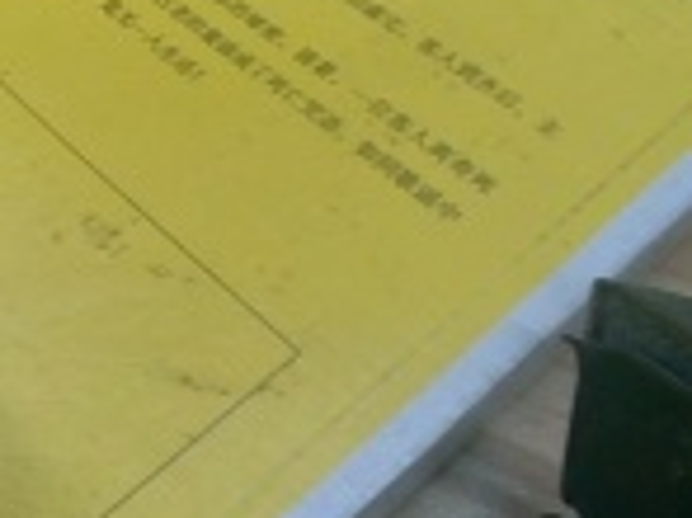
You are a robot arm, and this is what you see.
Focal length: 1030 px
Camera-to-point (x=110, y=280) range? Answer in a sentence.
In camera coordinates, point (x=110, y=280) has a depth of 10.7 cm.
depth from camera for point (x=195, y=322)
Answer in a sentence.
Along the camera's viewing axis, point (x=195, y=322) is 10.6 cm out.
Does point (x=152, y=25) fall at a range of less than 8 cm from the camera? Reply YES or NO.
NO
what is distance of point (x=218, y=393) to the camera
Answer in a sentence.
The distance from the camera to point (x=218, y=393) is 10.1 cm.
What distance separates point (x=454, y=120) from the camera? Answer in a sentence.
The distance between the lens and point (x=454, y=120) is 12.4 cm.
Estimate the distance from the camera to point (x=44, y=77). Answer in a sentence.
Point (x=44, y=77) is at a depth of 12.1 cm.
From where this photo was taken, how far away is point (x=313, y=115)? Answer in a sentence.
From the lens, point (x=313, y=115) is about 12.2 cm away.
